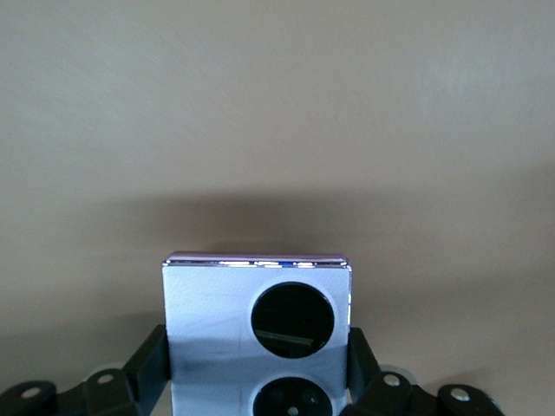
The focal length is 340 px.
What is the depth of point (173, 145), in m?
0.171
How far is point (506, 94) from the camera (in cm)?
21.0
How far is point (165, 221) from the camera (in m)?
0.176
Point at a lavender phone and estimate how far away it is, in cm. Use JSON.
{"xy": [257, 321], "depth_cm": 12.8}
